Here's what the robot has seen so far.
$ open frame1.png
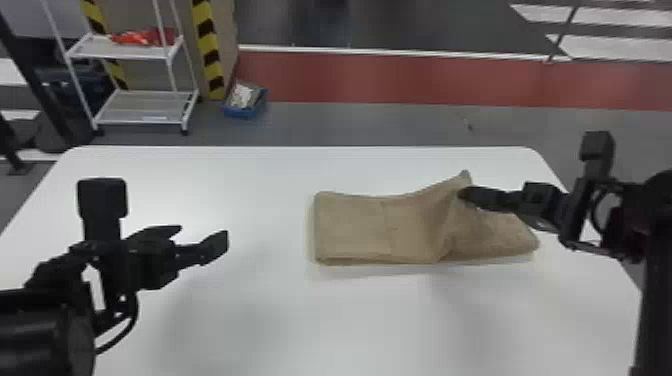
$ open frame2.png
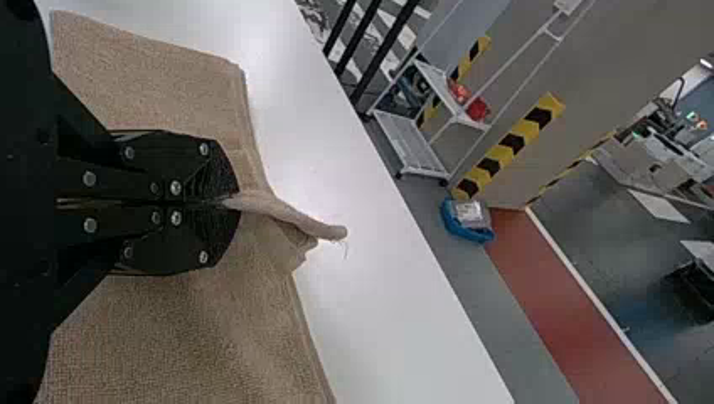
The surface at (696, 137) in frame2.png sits 7.99 metres from the camera.
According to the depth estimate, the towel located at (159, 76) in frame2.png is 0.36 metres from the camera.
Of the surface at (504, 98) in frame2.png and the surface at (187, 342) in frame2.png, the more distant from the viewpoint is the surface at (504, 98) in frame2.png.
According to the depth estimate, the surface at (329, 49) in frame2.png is 2.29 metres from the camera.
